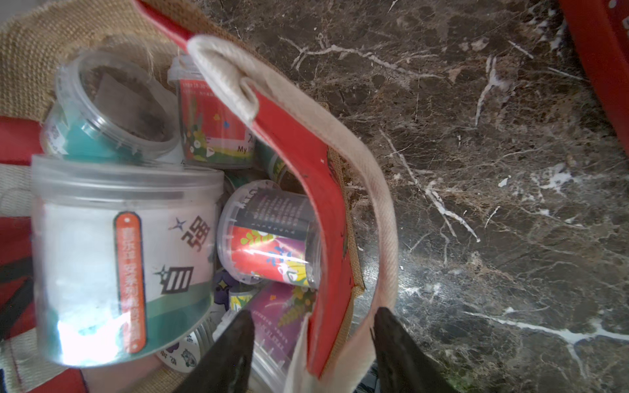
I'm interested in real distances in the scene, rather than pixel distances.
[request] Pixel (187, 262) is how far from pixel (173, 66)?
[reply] Around 4.9 inches
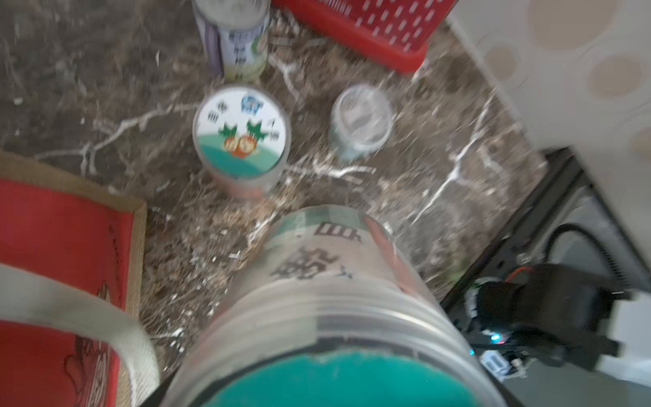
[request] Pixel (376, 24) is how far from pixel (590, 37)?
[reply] Around 12.3 inches
